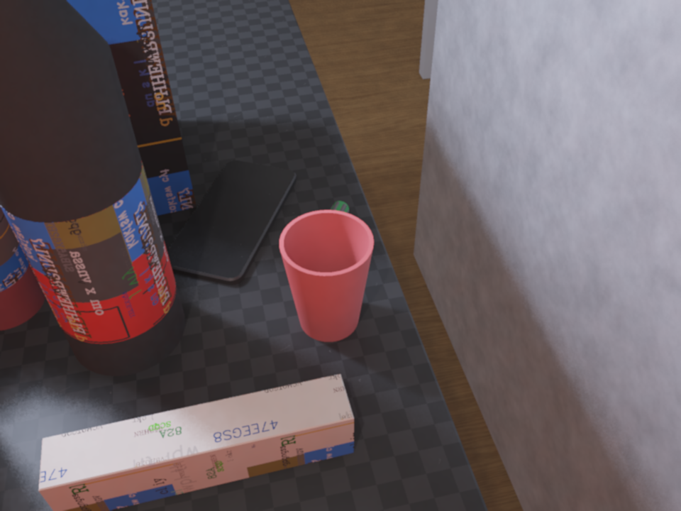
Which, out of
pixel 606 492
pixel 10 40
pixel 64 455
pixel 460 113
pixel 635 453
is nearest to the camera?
pixel 10 40

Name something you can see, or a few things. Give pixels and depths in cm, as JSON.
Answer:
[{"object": "box", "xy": [196, 446], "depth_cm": 40.3}]

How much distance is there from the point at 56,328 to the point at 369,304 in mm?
251

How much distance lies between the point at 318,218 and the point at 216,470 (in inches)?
7.47

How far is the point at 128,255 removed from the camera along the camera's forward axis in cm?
42.3

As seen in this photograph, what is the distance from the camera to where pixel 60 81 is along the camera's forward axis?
33.4 cm

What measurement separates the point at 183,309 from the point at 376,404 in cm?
17.8

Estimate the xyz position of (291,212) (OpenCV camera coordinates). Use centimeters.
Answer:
(-4.6, -4.0, 62.0)

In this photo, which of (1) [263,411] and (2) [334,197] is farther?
(2) [334,197]

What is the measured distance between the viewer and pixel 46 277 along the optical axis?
0.423 m

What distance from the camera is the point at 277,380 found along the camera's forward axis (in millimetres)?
489

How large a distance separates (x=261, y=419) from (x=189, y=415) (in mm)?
46

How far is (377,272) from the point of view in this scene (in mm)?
565

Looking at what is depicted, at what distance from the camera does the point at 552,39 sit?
84.7cm

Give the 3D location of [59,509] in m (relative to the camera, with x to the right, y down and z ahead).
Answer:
(-0.172, 0.156, 0.405)

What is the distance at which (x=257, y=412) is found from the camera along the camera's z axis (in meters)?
0.419

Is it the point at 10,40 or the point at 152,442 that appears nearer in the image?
the point at 10,40

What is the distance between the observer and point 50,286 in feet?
1.409
